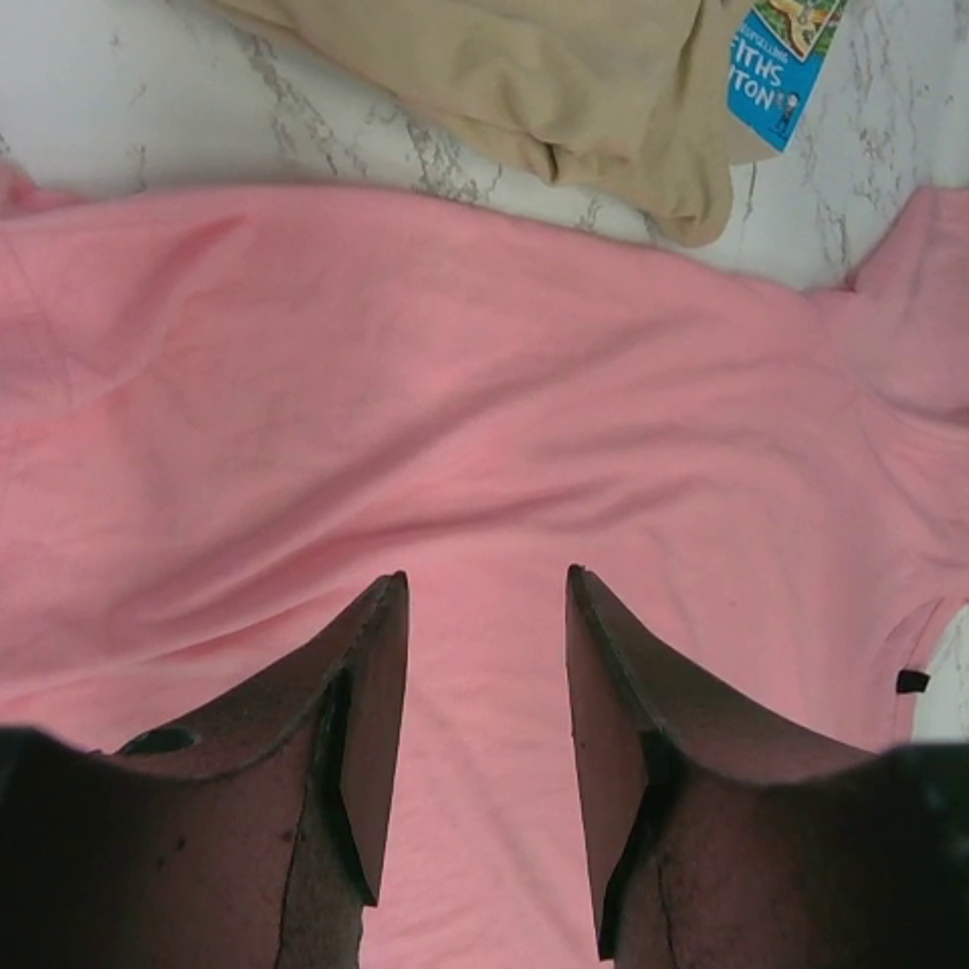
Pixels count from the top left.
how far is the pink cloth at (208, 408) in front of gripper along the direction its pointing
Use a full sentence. For the fingertips to be even with the pink cloth, the arm must advance 12.7 centimeters.
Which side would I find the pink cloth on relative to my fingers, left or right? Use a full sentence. From the hand's current position, the pink cloth is to the left.
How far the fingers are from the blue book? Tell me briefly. Distance from the fingertips to the blue book: 33.9 centimeters.
